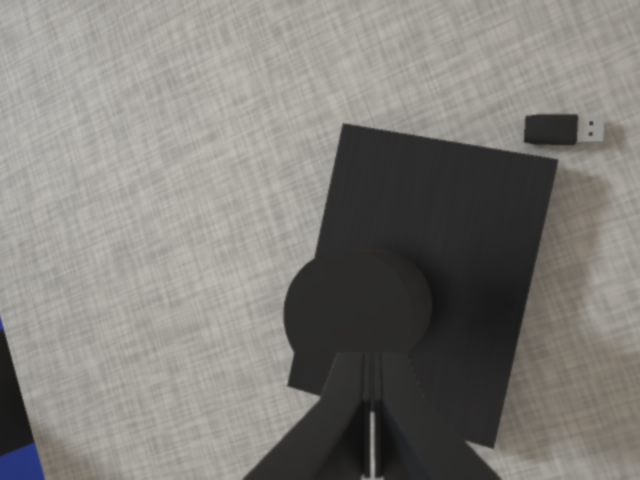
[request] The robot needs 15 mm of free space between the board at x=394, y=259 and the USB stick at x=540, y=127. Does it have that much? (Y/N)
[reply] N
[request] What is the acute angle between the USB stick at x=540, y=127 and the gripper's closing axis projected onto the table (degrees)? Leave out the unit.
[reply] 4
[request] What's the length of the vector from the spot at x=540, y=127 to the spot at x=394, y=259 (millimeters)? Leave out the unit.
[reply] 100
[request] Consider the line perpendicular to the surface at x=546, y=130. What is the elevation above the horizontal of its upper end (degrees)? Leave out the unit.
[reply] 88
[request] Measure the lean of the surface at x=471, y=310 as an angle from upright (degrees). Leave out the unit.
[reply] 90
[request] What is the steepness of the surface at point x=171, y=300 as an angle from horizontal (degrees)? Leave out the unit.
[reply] 0
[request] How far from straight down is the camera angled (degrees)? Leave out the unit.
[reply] 19
